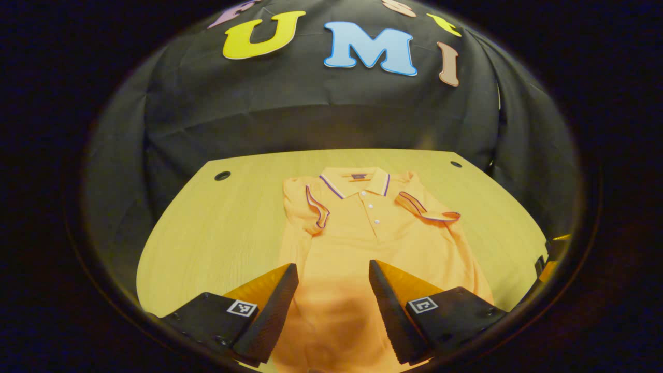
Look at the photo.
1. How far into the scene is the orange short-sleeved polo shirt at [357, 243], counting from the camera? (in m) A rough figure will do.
0.25
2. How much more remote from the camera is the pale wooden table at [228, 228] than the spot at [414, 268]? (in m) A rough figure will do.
0.07
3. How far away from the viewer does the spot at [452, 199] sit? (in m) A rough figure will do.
0.35
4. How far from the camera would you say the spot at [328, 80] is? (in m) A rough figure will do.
0.47
